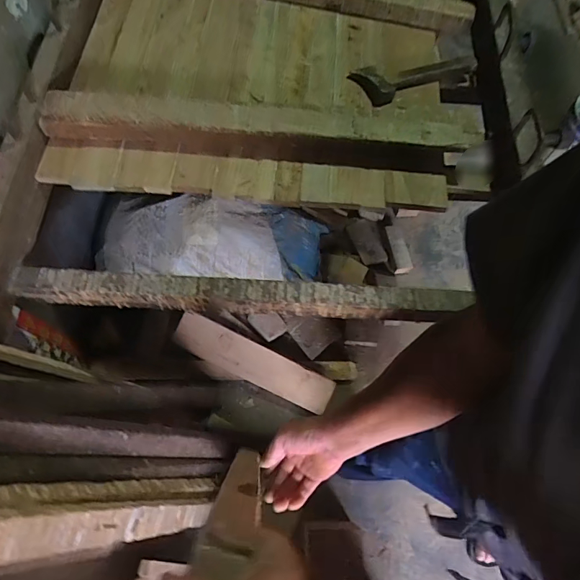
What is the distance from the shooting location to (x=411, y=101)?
0.97 m

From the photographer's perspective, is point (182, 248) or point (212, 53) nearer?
point (212, 53)

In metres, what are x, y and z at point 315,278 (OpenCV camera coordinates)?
(0.089, -0.041, 1.446)

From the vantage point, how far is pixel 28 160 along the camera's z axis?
85.9 cm

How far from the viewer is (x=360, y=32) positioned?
0.98m

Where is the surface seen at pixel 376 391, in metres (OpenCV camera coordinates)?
(0.106, 0.124, 0.505)

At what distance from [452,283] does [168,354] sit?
3.500 ft

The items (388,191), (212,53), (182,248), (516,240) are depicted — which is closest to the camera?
(516,240)

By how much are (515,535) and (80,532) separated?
650 millimetres

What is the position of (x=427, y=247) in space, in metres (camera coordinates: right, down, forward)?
(0.513, -0.157, 1.552)

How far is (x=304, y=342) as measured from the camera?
4.560 ft

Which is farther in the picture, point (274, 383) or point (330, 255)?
point (330, 255)

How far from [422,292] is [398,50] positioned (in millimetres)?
628

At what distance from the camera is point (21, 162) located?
84.2 centimetres

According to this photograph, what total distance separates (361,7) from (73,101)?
0.68 m

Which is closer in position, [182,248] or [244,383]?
[182,248]

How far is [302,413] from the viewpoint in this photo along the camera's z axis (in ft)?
4.54

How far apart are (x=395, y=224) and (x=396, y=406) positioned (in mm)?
1142

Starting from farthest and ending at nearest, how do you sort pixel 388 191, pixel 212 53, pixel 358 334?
pixel 358 334, pixel 212 53, pixel 388 191

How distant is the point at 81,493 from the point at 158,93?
861mm

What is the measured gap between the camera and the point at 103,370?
1.34 metres

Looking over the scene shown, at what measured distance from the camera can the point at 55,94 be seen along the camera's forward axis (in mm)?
856

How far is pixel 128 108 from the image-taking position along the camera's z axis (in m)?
0.86
